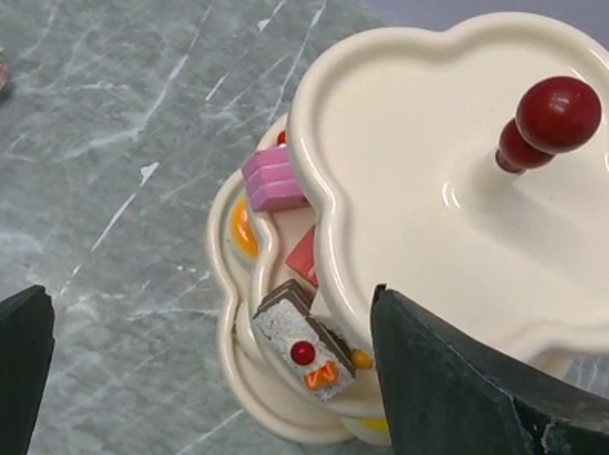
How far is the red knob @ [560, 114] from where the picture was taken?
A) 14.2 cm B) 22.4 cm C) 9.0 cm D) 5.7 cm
B

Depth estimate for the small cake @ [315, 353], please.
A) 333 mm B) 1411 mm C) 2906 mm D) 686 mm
A

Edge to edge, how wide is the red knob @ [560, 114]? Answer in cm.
2.7 cm

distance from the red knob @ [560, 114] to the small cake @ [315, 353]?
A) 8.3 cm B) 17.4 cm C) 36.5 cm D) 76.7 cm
B

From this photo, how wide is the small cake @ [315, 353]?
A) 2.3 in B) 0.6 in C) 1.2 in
C

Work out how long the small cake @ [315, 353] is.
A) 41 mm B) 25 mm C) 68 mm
C

